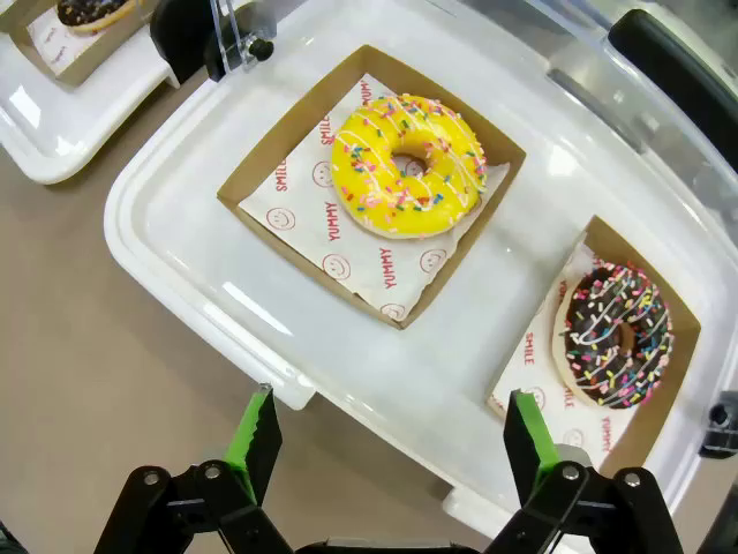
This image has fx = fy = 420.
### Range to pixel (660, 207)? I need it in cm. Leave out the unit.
28.4

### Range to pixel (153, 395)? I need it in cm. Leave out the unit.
23.4

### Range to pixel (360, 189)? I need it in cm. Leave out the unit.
22.7

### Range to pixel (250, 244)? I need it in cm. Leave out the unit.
24.4

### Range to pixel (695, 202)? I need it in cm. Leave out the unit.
28.6

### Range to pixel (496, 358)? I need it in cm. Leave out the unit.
24.9

